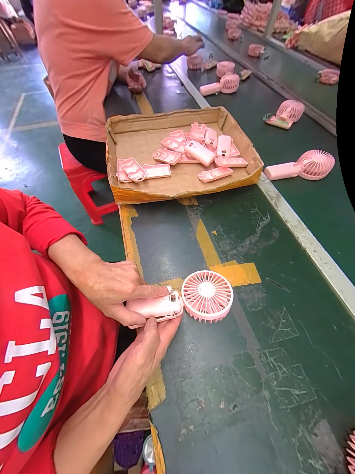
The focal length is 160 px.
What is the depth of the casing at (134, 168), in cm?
46.1
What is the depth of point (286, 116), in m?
0.57
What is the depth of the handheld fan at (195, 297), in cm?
28.2
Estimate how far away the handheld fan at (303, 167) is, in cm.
46.0
